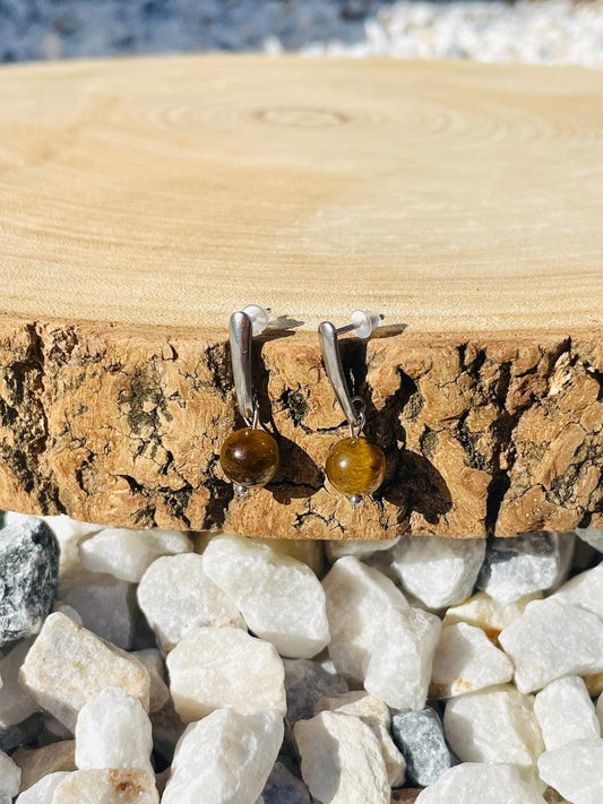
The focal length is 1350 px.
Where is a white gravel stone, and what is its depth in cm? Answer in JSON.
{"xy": [379, 634], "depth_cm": 25.5}
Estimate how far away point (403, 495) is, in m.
0.236
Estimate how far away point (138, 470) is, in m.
0.233
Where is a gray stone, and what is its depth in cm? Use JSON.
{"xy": [525, 564], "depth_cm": 26.7}
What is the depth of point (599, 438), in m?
0.226
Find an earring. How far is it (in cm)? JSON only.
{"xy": [352, 450], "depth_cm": 22.2}
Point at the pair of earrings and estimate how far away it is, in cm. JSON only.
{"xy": [263, 447], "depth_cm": 22.2}
